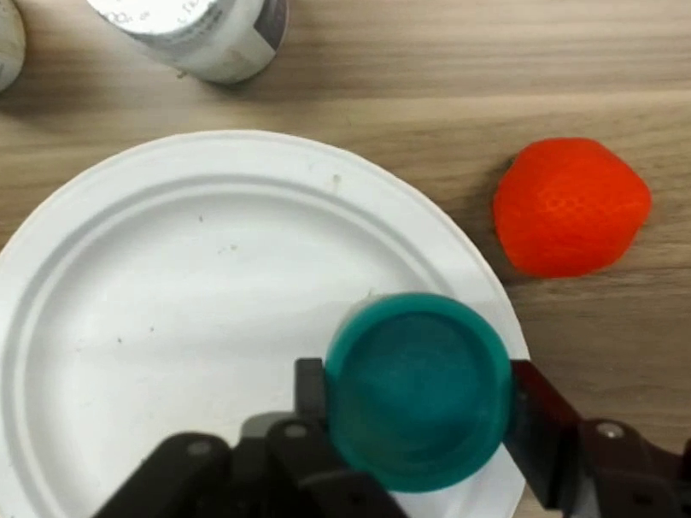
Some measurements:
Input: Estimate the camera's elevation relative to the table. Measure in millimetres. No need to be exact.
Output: 237 millimetres
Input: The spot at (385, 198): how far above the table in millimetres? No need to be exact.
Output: 17 millimetres
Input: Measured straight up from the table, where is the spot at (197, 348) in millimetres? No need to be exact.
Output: 0 millimetres
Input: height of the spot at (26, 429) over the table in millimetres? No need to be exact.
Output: 19 millimetres
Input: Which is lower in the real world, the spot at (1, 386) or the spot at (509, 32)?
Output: the spot at (509, 32)
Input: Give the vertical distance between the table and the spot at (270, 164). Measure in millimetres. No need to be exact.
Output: 16 millimetres
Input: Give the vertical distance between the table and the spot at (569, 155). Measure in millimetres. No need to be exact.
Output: 35 millimetres
